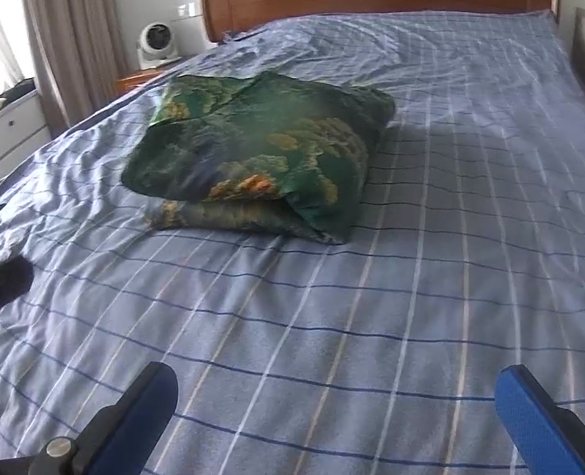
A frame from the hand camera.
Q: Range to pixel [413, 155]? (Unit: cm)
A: 53.8
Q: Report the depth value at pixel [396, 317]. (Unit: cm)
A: 30.0
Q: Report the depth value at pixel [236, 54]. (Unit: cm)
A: 135.8
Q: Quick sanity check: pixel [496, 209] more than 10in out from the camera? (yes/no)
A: yes
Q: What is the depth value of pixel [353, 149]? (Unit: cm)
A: 43.3
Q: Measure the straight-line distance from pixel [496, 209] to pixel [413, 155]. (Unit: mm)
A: 169
